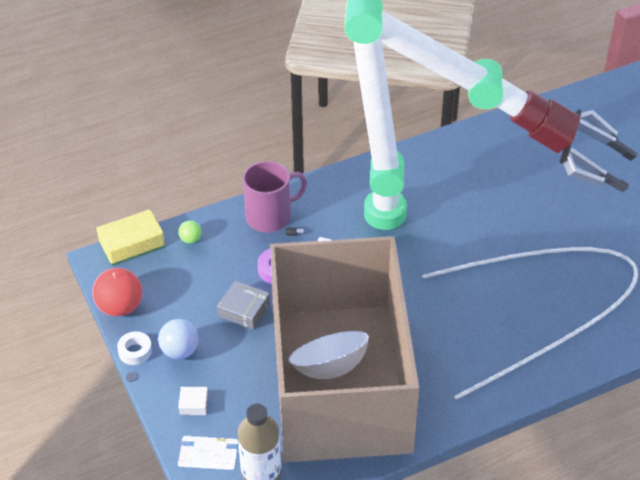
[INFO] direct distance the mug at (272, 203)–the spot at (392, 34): 1.3 ft.
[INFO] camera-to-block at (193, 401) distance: 6.3 ft.
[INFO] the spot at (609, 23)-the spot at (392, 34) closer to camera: The spot at (392, 34).
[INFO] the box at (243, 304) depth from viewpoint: 6.7 ft.
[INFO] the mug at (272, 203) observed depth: 7.1 ft.
